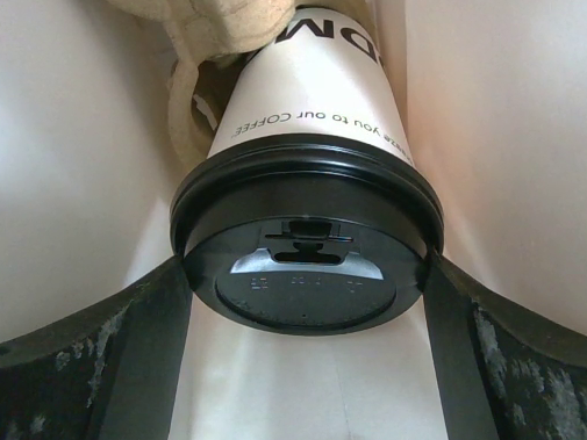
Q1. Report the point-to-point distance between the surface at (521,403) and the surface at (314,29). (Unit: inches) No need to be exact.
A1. approx. 6 inches

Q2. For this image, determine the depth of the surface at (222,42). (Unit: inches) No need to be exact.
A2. approx. 7 inches

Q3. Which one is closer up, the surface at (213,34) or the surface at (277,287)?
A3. the surface at (277,287)

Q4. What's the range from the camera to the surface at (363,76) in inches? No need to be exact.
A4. approx. 7 inches

